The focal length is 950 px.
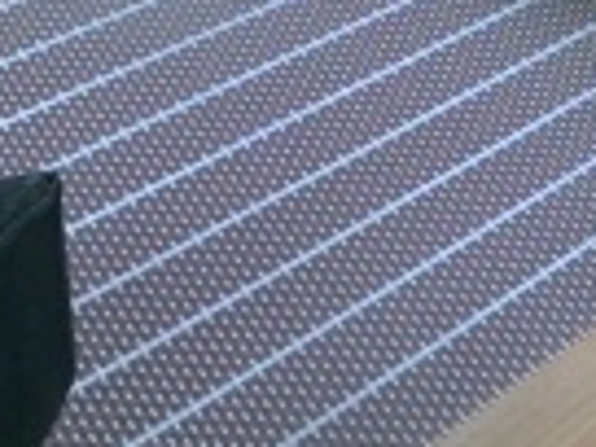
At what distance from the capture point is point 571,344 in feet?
0.540

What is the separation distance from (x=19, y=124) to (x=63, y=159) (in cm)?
1.1

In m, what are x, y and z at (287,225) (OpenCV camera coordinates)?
(-0.002, 0.000, 0.169)

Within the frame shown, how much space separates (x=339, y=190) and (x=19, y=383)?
0.316ft

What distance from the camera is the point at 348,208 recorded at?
0.173m

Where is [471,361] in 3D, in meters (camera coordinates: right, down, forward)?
(0.029, 0.023, 0.161)

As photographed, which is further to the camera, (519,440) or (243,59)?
(243,59)

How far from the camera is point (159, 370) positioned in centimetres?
15.4

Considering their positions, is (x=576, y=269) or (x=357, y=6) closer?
(x=576, y=269)

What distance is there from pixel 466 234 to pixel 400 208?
0.50 inches

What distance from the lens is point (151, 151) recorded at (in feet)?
0.571

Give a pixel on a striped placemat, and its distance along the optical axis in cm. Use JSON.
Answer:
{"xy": [313, 46], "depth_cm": 19.0}

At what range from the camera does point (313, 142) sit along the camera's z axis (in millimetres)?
179

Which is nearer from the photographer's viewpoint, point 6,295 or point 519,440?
point 6,295

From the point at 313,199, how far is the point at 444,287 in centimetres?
2.8

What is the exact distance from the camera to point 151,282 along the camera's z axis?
161mm

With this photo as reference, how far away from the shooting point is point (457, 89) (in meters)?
0.189

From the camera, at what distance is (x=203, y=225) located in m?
0.168
